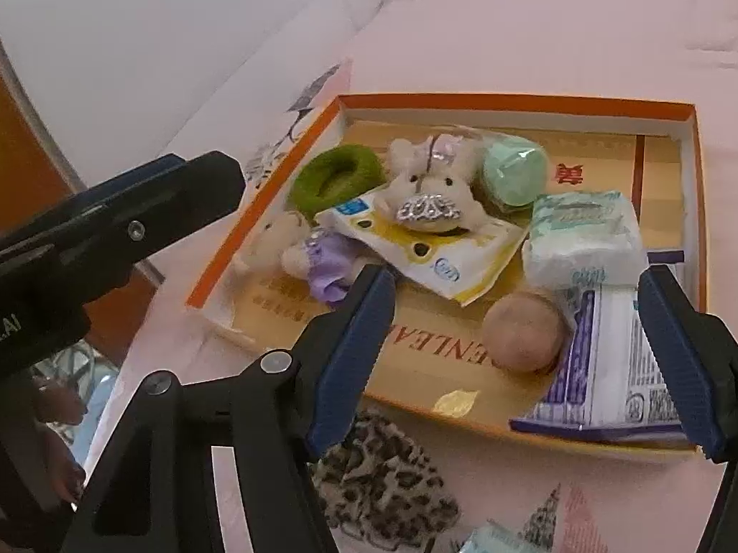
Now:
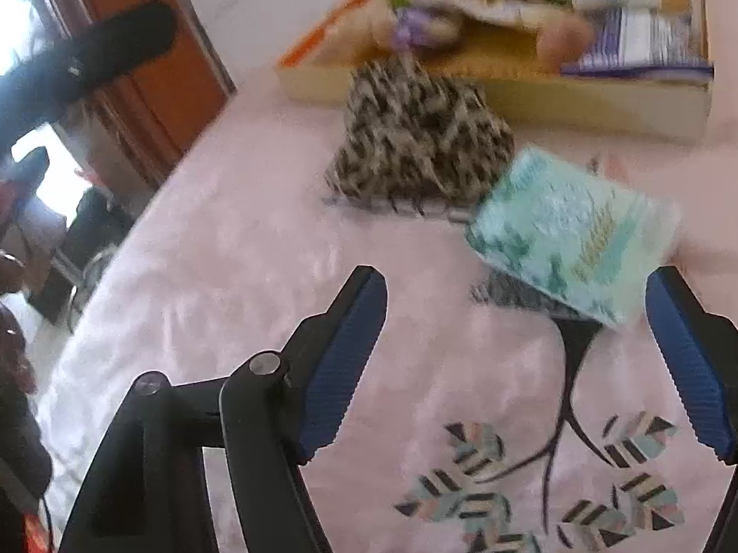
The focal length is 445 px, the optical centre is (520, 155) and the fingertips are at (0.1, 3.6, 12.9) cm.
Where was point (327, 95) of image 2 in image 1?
[243, 336]
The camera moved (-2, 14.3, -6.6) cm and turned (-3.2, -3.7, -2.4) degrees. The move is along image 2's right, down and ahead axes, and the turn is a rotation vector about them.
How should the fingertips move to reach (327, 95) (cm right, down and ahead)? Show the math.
In image 1: (243, 336)
Lens distortion: too large to triangulate
Depth ≈ 29.8 cm
Right of the camera ≈ -14.0 cm
Down from the camera ≈ -4.3 cm
From the fingertips = (right, down, depth) - fingertips = (-14.0, -4.3, 29.8) - (0.1, 3.6, 12.9) = (-14.1, -7.9, 16.9) cm
Between the fingers? no
